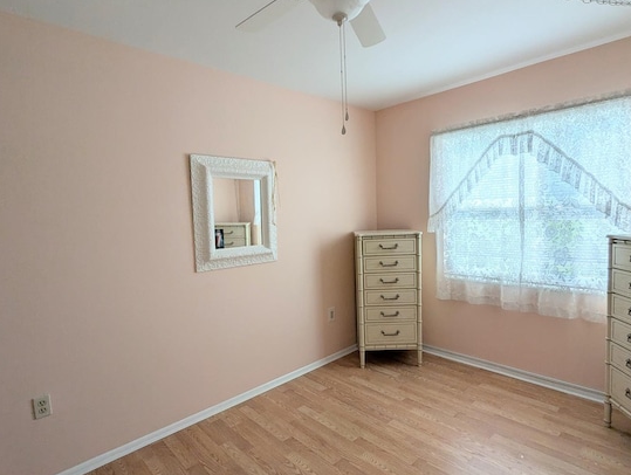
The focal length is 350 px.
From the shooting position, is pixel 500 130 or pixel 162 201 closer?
pixel 162 201

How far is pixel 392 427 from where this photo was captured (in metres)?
2.09

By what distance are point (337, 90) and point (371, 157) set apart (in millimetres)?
808

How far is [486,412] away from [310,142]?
7.61ft

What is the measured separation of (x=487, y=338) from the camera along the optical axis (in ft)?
9.09

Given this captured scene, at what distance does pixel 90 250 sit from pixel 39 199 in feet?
1.07

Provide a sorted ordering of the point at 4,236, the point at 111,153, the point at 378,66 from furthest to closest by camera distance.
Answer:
the point at 378,66 > the point at 111,153 > the point at 4,236

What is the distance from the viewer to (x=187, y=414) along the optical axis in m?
2.26

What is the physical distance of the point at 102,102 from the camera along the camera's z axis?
192cm

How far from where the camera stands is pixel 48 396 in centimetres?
177

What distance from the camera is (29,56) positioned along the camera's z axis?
1.72 m

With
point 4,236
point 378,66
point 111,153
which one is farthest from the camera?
point 378,66

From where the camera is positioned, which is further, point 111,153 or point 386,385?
point 386,385

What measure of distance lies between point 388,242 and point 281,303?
0.99m

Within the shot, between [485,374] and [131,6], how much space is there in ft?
10.6

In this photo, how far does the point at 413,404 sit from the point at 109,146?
2.42 meters

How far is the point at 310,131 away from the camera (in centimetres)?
290

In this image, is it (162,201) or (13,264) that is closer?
(13,264)

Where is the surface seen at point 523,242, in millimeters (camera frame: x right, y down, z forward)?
(1496, 38, 2461)

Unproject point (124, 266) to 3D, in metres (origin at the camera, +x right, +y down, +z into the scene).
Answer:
(-1.05, 0.16, 2.00)

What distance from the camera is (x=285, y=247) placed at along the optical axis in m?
2.75

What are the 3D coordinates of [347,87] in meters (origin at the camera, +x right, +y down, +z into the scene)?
(0.25, -1.19, 2.79)

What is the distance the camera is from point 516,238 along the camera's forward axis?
251 cm
